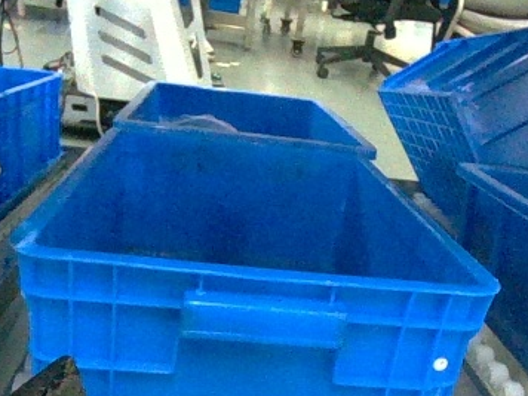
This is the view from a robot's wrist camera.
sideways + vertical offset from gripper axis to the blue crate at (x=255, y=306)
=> Left 0.9 in, down 5.5 in
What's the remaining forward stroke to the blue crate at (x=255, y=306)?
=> Roughly 8.6 in
